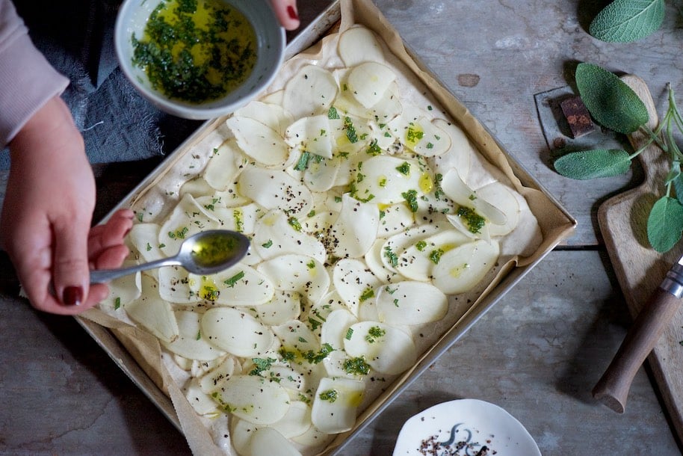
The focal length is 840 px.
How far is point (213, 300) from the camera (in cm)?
76.4
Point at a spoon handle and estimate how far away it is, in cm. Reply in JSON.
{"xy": [129, 270], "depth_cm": 65.8}
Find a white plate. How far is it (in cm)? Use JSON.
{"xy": [464, 432], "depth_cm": 79.4}
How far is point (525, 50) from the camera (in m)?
0.850
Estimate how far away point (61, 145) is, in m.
0.667
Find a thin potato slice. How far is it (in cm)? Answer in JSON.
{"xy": [233, 286], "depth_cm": 76.9}
